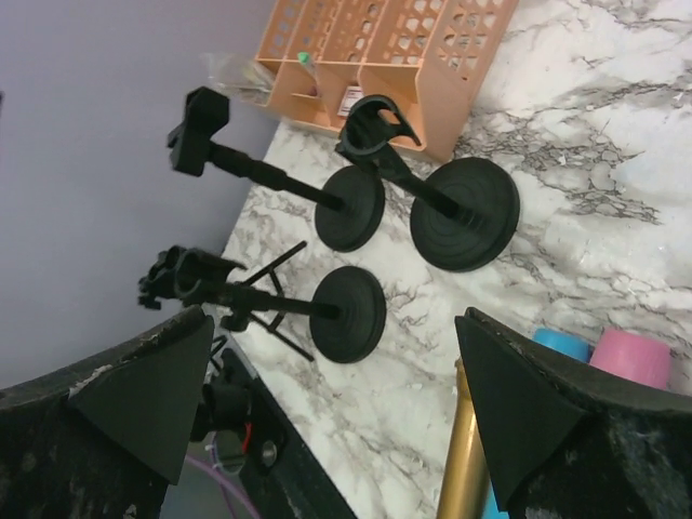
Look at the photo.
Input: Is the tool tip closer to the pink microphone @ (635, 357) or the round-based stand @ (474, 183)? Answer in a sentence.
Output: Between the pink microphone @ (635, 357) and the round-based stand @ (474, 183), the closer to the fingers is the pink microphone.
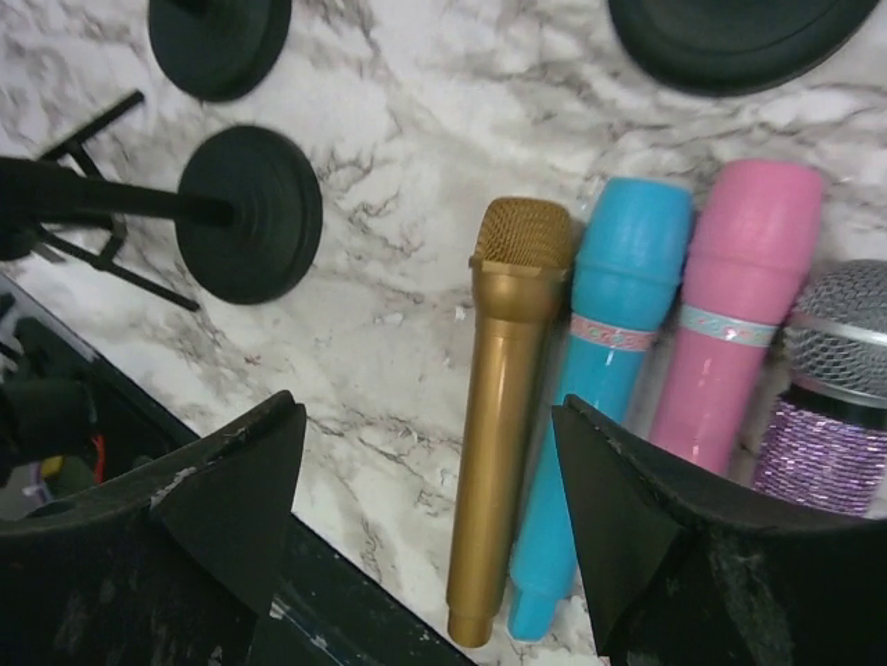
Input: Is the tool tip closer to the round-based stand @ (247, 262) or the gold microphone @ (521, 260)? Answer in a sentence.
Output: Between the round-based stand @ (247, 262) and the gold microphone @ (521, 260), the closer to the fingers is the gold microphone.
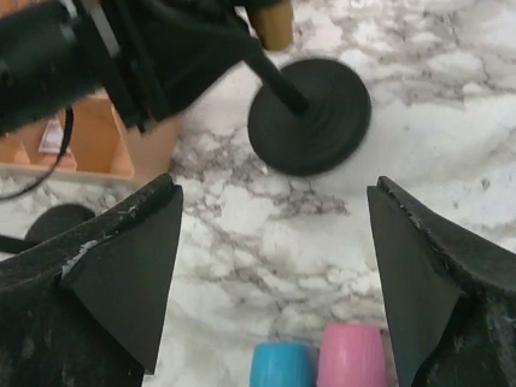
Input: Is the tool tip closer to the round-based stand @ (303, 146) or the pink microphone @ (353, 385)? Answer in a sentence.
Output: Between the round-based stand @ (303, 146) and the pink microphone @ (353, 385), the closer to the fingers is the pink microphone.
